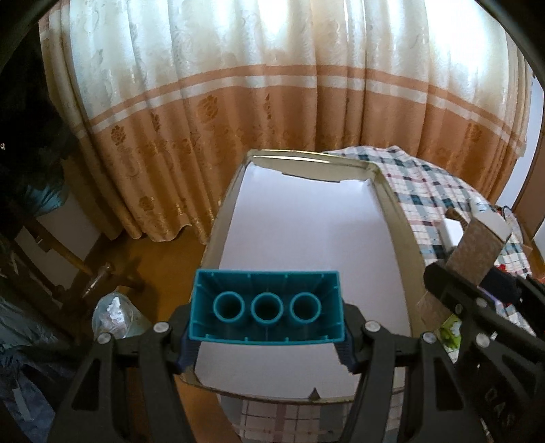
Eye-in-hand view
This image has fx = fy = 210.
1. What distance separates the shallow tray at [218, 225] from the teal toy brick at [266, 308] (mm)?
That's roughly 116 mm.
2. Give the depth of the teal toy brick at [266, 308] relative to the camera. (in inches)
It's about 3.6 in away.
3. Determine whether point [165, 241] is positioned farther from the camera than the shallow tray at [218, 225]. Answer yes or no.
yes
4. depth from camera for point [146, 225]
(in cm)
It's 91.7 cm away.
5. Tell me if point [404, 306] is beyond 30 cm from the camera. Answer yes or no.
no
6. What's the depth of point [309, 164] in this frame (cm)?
Maybe 29.2 cm.
